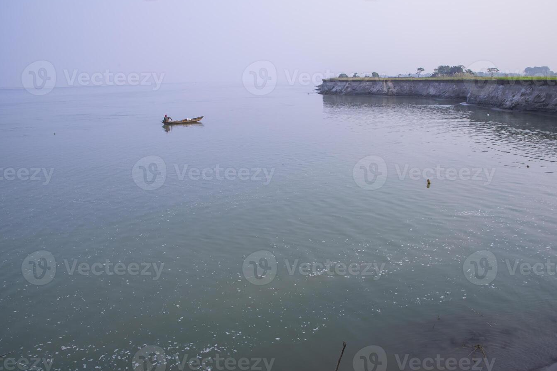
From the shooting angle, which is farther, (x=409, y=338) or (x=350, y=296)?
(x=350, y=296)

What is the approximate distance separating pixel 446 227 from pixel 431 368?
1005 centimetres

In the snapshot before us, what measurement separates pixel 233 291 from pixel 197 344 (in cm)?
285

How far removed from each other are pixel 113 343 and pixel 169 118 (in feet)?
176

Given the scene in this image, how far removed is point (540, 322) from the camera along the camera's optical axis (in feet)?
37.2

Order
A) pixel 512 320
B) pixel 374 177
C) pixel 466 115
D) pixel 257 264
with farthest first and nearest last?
pixel 466 115
pixel 374 177
pixel 257 264
pixel 512 320

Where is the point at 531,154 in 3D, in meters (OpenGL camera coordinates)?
(24.99, 3.05, -33.26)

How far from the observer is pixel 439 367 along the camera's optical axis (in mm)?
9884

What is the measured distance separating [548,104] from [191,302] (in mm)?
68730

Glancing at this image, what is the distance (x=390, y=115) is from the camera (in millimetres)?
68768

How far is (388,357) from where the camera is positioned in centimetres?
1035

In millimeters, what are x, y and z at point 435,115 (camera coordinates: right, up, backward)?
(30580, 13483, -65911)

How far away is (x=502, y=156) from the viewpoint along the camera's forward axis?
109 feet

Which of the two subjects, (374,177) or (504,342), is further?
(374,177)

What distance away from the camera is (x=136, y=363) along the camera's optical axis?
34.7 feet

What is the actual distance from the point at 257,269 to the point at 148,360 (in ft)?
18.6

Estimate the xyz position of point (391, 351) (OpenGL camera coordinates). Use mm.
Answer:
(3505, -5144, -10551)

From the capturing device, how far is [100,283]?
48.4ft

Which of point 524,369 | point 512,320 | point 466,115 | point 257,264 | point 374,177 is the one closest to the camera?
point 524,369

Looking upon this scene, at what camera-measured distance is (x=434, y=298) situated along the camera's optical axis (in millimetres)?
12890

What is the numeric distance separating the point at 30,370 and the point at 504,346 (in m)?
14.4

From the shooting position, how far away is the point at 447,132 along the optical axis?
1880 inches
